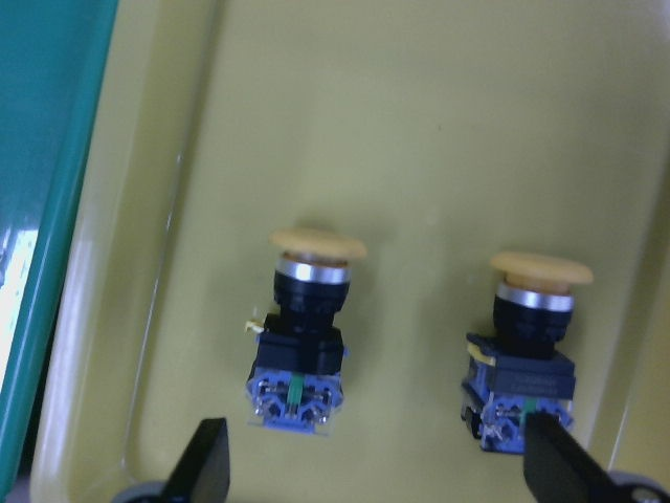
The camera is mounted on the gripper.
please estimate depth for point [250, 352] Close to 8.3 in.
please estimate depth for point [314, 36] Close to 7.9 in.
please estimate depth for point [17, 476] Close to 8.0 in.
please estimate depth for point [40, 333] Close to 7.1 in.
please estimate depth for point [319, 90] Close to 8.0 in.
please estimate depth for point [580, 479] Close to 4.3 in.
